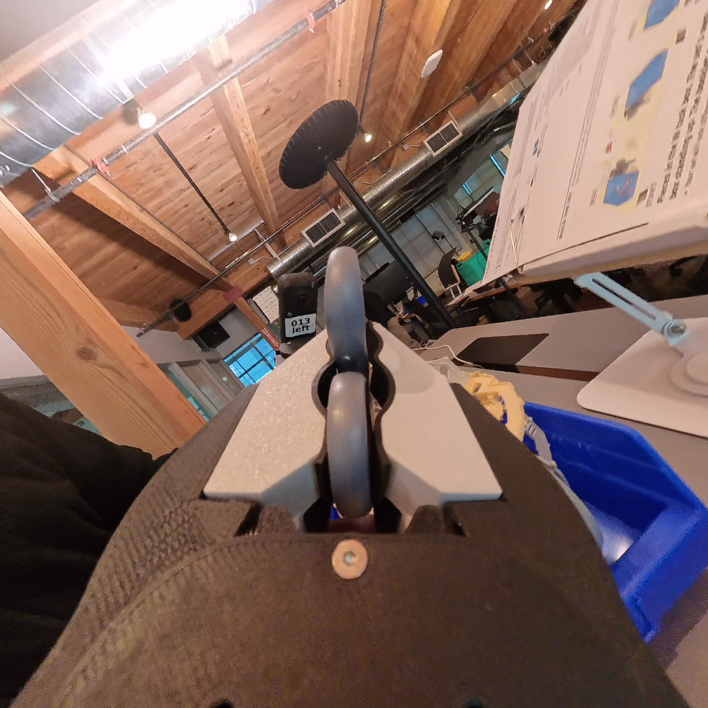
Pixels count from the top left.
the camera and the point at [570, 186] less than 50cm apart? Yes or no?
Yes.
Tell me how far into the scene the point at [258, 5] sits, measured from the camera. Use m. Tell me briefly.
The depth of the point at [258, 5] is 1.356m.
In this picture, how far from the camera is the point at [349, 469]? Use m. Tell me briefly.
The range from the camera to the point at [349, 469] is 0.073m.
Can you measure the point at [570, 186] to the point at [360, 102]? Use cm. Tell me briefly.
Between the point at [570, 186] and the point at [360, 102], the distance is 488.0cm.
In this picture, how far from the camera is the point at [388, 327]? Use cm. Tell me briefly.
Looking through the camera, the point at [388, 327] is about 363.4cm away.
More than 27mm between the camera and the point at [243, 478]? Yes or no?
Yes.
